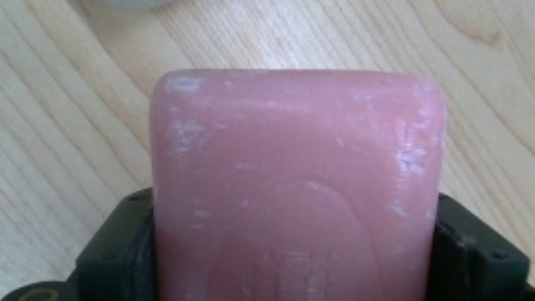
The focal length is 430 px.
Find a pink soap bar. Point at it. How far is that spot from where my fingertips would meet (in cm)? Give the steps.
Where the fingertips would meet: at (292, 237), depth: about 11.2 cm
Pink soap bar: at (297, 152), depth: about 6.8 cm
Ahead = object depth - fingertip depth = 6.8 - 11.2 = -4.4 cm
Right of the fingertips: about -0.3 cm
Down from the fingertips: about -1.7 cm
Distance = sqrt(ahead^2 + right^2 + down^2) = sqrt((-4.4)^2 + (-0.3)^2 + (-1.7)^2) = 4.7 cm
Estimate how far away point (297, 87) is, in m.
0.068
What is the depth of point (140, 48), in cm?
13.6
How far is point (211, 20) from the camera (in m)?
0.139
